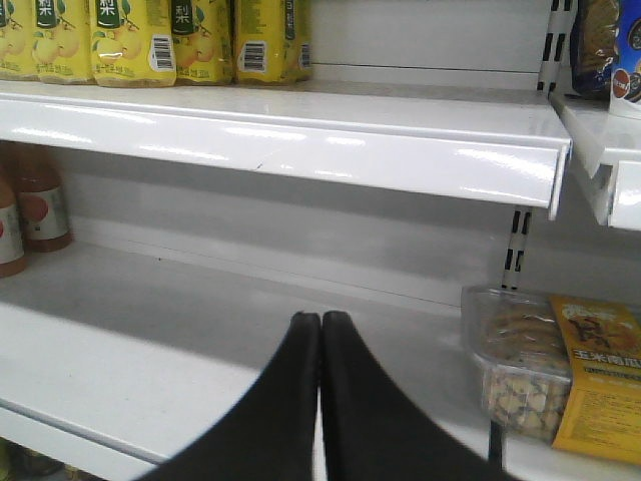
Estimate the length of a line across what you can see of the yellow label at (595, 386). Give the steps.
True span: about 15.2 cm
Edge pixels: (595, 301), (595, 455)
Span in the image = 455 - 301 = 154 px
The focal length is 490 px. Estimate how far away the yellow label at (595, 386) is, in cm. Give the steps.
Depth = focal length * true span / span in the image = 490 * 15.2 / 154 = 48.4 cm
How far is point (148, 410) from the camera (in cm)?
48.9
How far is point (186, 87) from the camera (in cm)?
45.8
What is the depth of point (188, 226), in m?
0.79
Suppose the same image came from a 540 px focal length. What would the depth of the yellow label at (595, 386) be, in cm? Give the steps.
Depth = focal length * true span / span in the image = 540 * 15.2 / 154 = 53.3 cm
